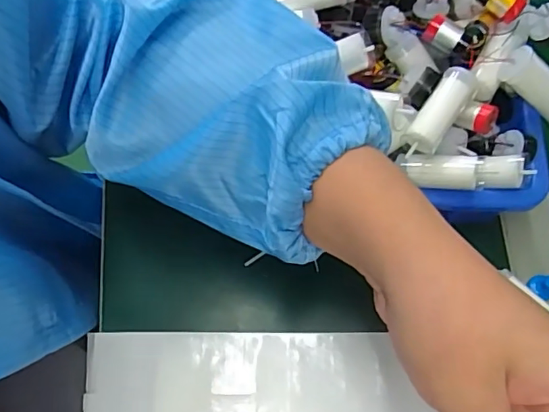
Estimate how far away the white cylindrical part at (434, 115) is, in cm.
30.6
